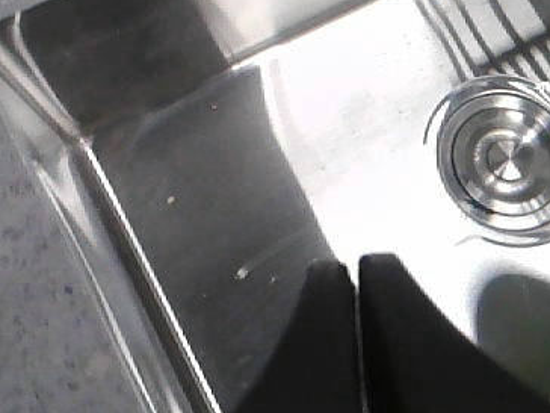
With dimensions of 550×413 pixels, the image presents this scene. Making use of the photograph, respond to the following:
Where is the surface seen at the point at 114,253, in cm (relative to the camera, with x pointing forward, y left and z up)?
(50.5, 10.7, -3.0)

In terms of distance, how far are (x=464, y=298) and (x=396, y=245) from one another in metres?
0.06

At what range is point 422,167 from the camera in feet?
1.77

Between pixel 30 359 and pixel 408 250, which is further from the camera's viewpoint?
pixel 408 250

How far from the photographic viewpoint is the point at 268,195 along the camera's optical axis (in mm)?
525

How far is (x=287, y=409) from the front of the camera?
0.243 ft

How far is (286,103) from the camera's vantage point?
0.54 metres

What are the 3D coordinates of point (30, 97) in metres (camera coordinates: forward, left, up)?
(0.414, 0.136, 0.061)

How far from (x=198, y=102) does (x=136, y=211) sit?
0.09 metres

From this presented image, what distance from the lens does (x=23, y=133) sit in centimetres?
34.1

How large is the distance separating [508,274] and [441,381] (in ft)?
1.59

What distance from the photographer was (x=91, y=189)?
0.51 metres

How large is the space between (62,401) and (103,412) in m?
0.02

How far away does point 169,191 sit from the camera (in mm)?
518

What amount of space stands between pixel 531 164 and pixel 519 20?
0.12 m

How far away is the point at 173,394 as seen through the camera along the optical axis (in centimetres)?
49.0

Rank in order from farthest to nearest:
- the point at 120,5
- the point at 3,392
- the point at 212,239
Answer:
the point at 212,239, the point at 120,5, the point at 3,392

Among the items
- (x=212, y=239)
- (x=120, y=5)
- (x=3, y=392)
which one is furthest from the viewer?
(x=212, y=239)

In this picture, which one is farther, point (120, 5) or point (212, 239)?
point (212, 239)

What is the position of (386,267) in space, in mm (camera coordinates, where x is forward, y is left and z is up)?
(106, -16, -8)

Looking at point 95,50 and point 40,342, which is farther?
point 95,50

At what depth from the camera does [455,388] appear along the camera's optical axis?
0.07 metres

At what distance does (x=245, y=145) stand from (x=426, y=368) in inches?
17.88
